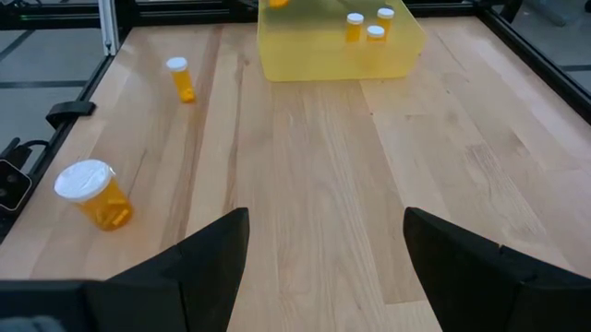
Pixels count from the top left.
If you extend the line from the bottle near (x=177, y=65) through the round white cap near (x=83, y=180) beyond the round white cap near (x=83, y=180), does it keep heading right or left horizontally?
left
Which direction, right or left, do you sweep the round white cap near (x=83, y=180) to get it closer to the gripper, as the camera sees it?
right
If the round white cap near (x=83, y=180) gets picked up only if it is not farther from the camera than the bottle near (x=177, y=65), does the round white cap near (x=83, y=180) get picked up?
yes
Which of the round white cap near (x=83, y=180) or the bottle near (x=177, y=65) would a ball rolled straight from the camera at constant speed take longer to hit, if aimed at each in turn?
the bottle
